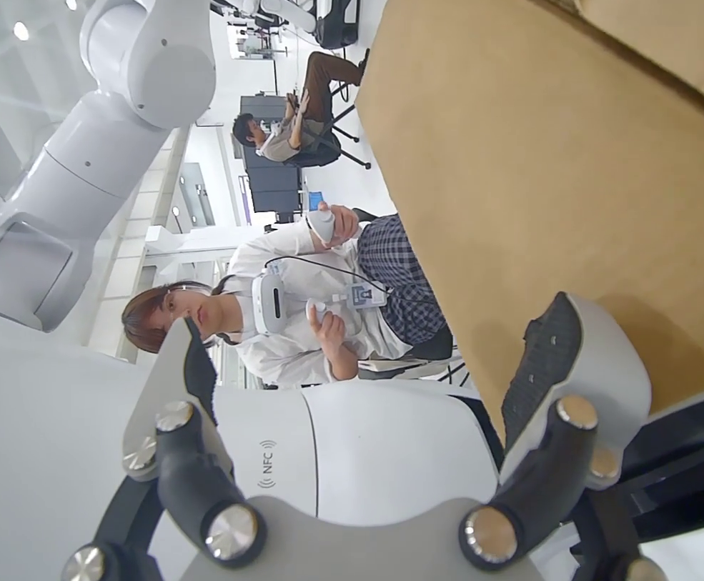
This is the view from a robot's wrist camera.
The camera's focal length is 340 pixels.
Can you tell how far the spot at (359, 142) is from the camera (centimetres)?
300.4 cm
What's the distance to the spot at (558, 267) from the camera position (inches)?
4.3 in
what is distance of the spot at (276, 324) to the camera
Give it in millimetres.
943 mm
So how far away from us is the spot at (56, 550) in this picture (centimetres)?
18.9 cm
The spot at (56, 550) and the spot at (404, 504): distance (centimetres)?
23.8 cm
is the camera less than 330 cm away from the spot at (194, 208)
No
